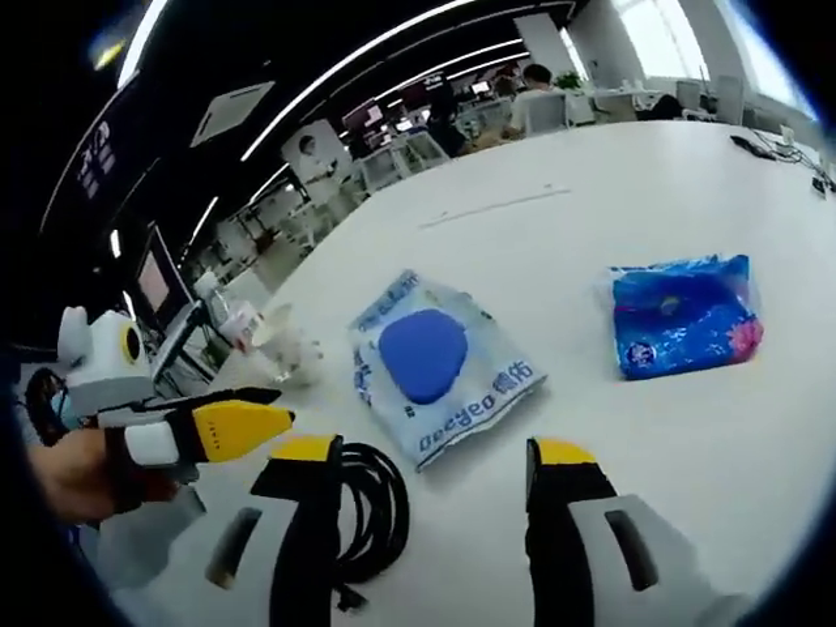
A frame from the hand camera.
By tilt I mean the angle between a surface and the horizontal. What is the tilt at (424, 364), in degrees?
2
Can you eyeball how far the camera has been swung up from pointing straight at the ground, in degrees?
57
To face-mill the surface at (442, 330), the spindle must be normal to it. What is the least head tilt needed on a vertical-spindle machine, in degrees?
2
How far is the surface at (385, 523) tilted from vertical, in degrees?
83
